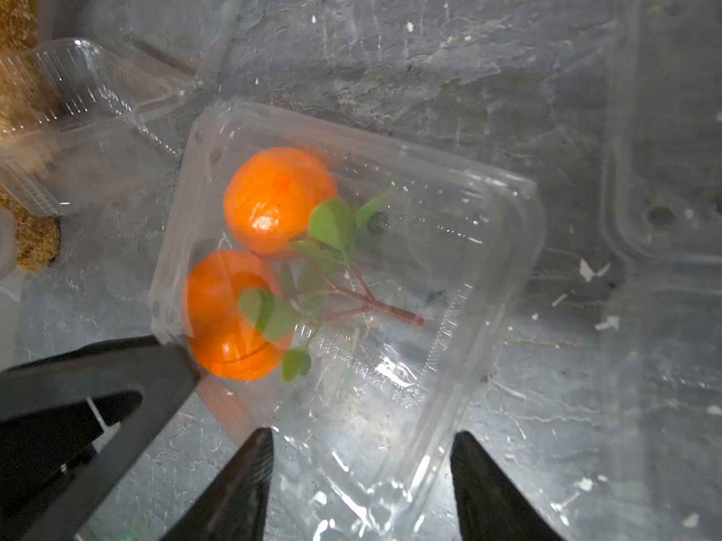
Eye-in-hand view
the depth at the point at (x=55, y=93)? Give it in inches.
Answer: 12.2 inches.
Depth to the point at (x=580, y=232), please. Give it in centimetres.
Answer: 14.2 centimetres.
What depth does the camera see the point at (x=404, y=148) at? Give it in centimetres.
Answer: 17.8 centimetres.
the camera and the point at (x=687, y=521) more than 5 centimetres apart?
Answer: Yep.
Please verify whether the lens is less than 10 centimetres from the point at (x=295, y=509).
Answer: Nope.
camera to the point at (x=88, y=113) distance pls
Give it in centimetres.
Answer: 32.1 centimetres.
